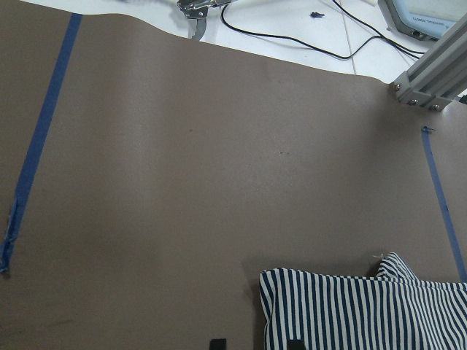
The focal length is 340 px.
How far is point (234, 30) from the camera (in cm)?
54.8
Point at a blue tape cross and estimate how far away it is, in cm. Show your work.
Pixel: (425, 130)
Edges: (426, 126), (461, 280)
Span in the image = sqrt((461 - 426)^2 + (280 - 126)^2) = 158 px
Physical span ≈ 18.2 cm
Distance from the camera = focal length * physical span / span in the image = 340 * 18.2 / 158 = 39.2 cm
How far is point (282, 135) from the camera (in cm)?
34.4
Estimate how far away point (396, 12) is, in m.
0.678
